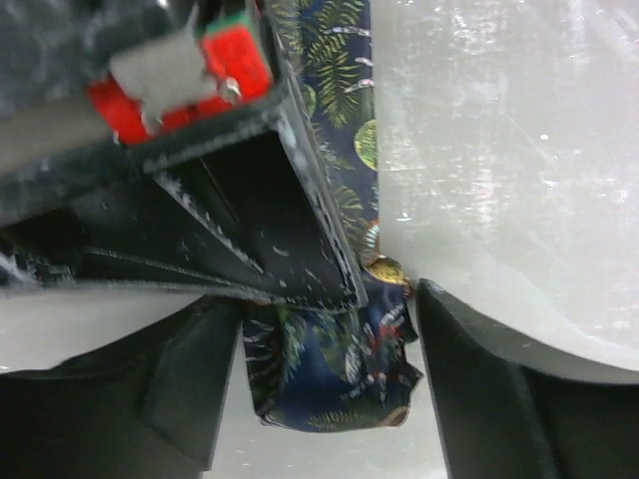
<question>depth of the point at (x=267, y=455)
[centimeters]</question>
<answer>about 16.8 cm</answer>
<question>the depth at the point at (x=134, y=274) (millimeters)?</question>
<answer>about 87 mm</answer>
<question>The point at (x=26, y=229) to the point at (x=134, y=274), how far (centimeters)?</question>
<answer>about 2.2 cm</answer>
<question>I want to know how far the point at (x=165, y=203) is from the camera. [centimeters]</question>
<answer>about 8.1 cm</answer>
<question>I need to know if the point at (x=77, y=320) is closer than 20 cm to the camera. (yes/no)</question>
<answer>yes</answer>
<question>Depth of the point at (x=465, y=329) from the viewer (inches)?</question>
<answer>about 3.7 in</answer>
